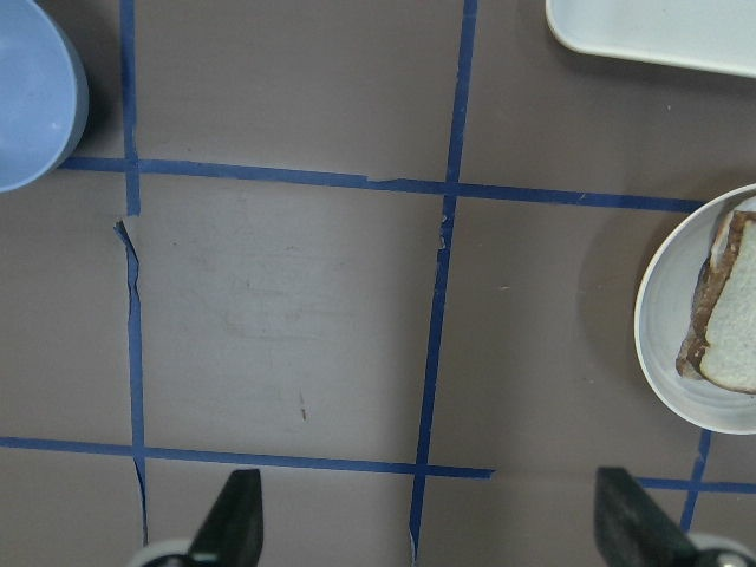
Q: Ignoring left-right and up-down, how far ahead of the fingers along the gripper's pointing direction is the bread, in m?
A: 0.262
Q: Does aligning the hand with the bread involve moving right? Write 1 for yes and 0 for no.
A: 1
